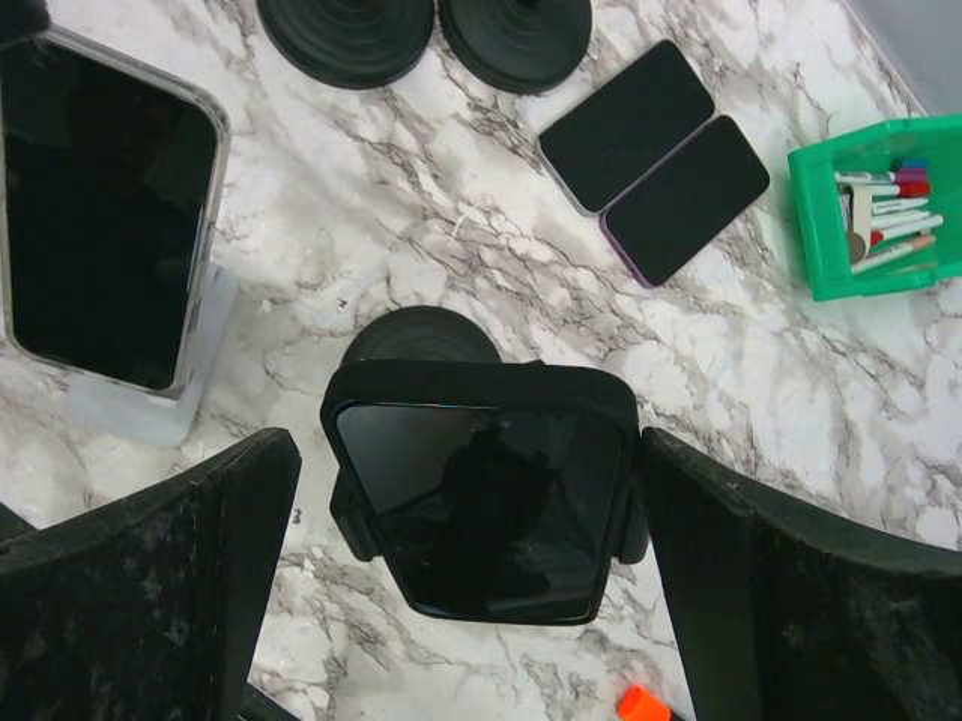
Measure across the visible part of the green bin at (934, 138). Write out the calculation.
Actual span ≈ 12.2 cm
Edge pixels: (873, 126), (894, 291)
Apparent span = √((894 − 873)² + (291 − 126)²) = 166 px
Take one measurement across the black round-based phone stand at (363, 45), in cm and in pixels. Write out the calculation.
Actual span ≈ 9.4 cm
Edge pixels: (275, 45), (426, 45)
Apparent span = 426 − 275 = 151 px
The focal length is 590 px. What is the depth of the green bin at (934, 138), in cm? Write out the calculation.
Depth = focal length × actual span ÷ apparent span = 590 × 12.2 ÷ 166 = 43.4 cm
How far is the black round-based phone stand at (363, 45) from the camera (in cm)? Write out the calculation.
Depth = focal length × actual span ÷ apparent span = 590 × 9.4 ÷ 151 = 36.7 cm
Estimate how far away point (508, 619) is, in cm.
22.3
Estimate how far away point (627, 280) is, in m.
0.439
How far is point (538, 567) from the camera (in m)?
0.188
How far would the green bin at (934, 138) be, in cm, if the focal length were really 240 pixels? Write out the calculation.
Depth = focal length × actual span ÷ apparent span = 240 × 12.2 ÷ 166 = 17.6 cm
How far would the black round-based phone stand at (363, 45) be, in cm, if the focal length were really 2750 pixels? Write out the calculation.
Depth = focal length × actual span ÷ apparent span = 2750 × 9.4 ÷ 151 = 171.2 cm
